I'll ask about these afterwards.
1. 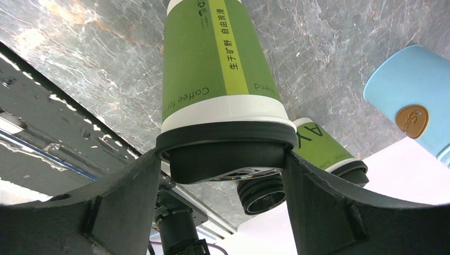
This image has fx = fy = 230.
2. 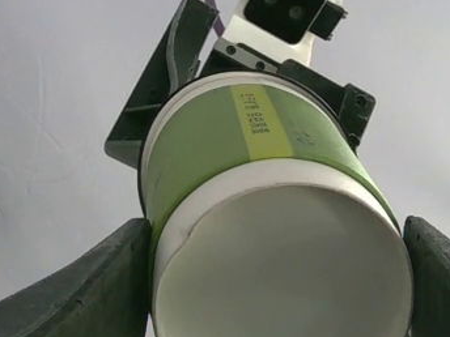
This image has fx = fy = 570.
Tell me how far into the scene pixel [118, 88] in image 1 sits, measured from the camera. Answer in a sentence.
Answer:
The camera is separated from pixel [118, 88] in image 1 by 0.216 m.
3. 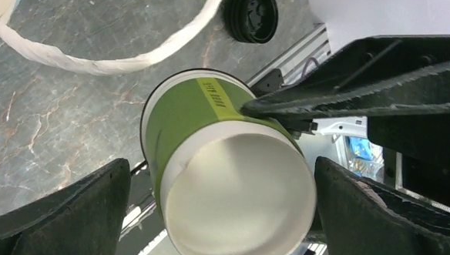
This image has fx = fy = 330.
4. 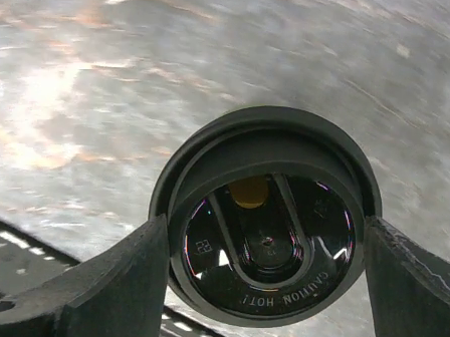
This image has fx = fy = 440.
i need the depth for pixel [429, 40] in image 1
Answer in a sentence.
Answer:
From where the picture was taken, pixel [429, 40] in image 1 is about 0.344 m away.
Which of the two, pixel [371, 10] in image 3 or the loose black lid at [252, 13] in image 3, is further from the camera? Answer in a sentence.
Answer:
Of the two, pixel [371, 10] in image 3 and the loose black lid at [252, 13] in image 3, the farther is pixel [371, 10] in image 3.
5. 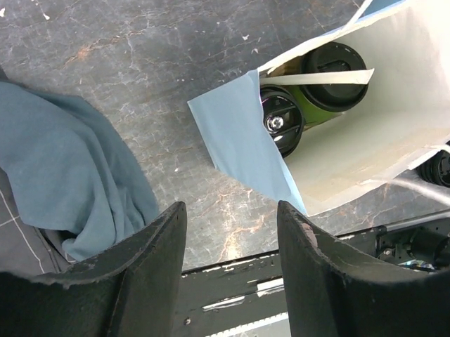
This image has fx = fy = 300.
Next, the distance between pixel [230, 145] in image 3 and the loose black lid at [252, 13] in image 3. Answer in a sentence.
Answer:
The direct distance between pixel [230, 145] in image 3 and the loose black lid at [252, 13] in image 3 works out to 0.473 m.
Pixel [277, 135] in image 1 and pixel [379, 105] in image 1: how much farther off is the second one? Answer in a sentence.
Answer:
Compared with pixel [277, 135] in image 1, pixel [379, 105] in image 1 is farther from the lens by 0.237 m.
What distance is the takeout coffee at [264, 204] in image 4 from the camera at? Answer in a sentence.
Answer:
The takeout coffee at [264, 204] in image 4 is at a depth of 0.146 m.
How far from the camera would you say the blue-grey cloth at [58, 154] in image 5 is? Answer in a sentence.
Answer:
From the lens, the blue-grey cloth at [58, 154] in image 5 is about 0.322 m away.
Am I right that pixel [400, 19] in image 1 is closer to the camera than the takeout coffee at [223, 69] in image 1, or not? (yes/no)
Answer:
no
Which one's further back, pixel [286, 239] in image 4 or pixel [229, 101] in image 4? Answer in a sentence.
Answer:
In terms of distance to the camera, between pixel [286, 239] in image 4 and pixel [229, 101] in image 4 the larger belongs to pixel [229, 101] in image 4.
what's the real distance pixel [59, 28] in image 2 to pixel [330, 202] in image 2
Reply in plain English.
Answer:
Straight-line distance, pixel [59, 28] in image 2 to pixel [330, 202] in image 2: 0.744 m.
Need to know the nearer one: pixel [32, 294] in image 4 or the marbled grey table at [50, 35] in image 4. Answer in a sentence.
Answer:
Of pixel [32, 294] in image 4 and the marbled grey table at [50, 35] in image 4, nearest the camera position is pixel [32, 294] in image 4.
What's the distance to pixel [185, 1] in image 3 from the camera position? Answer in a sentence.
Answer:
From where the picture was taken, pixel [185, 1] in image 3 is about 0.506 m away.
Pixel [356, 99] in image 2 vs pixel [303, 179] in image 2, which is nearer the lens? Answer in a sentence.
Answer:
Between pixel [356, 99] in image 2 and pixel [303, 179] in image 2, the one that comes first in depth is pixel [303, 179] in image 2.
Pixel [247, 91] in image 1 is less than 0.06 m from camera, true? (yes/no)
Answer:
no
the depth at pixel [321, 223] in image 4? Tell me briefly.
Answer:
Pixel [321, 223] in image 4 sits 0.144 m from the camera.
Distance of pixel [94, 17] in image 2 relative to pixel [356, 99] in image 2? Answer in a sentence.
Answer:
The Euclidean distance from pixel [356, 99] in image 2 to pixel [94, 17] in image 2 measures 0.552 m.
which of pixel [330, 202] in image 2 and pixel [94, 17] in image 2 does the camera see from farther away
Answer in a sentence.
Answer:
For pixel [330, 202] in image 2 versus pixel [94, 17] in image 2, the deeper object is pixel [94, 17] in image 2.
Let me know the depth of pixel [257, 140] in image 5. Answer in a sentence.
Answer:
Seen from the camera, pixel [257, 140] in image 5 lies at a depth of 0.232 m.
